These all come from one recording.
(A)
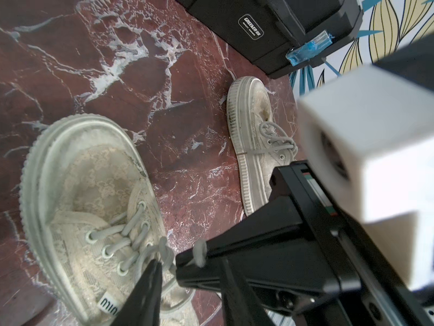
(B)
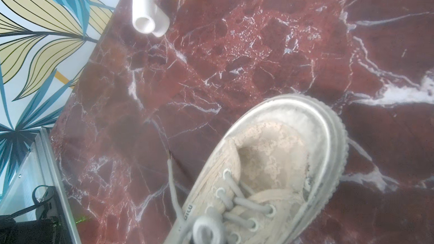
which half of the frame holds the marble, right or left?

right

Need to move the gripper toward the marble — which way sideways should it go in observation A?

left

